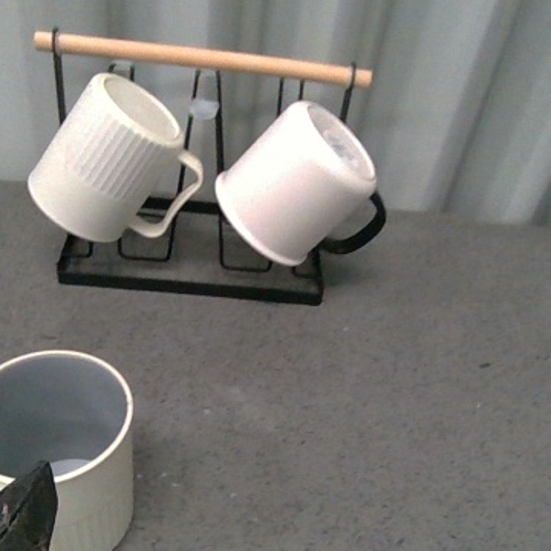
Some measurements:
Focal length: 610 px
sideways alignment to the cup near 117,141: 9.5 centimeters to the left
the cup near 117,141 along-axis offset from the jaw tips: 34.3 centimeters
